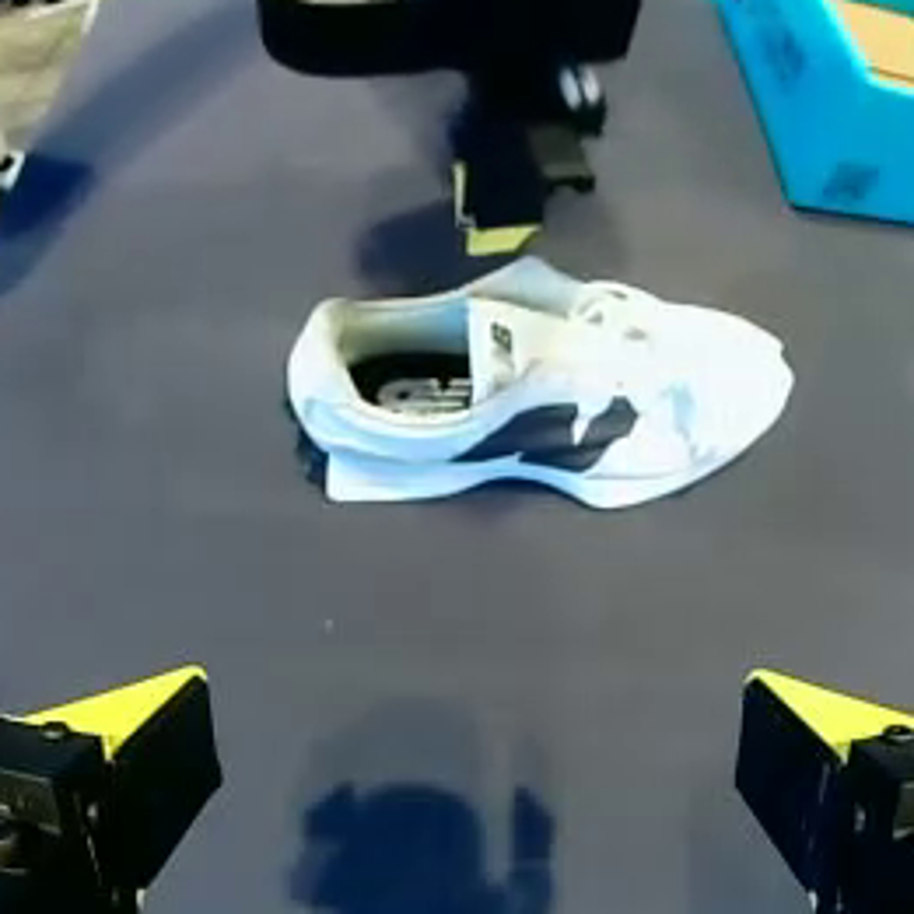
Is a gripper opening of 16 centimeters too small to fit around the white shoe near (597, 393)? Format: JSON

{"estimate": false}

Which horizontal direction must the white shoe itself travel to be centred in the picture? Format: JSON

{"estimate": "left"}

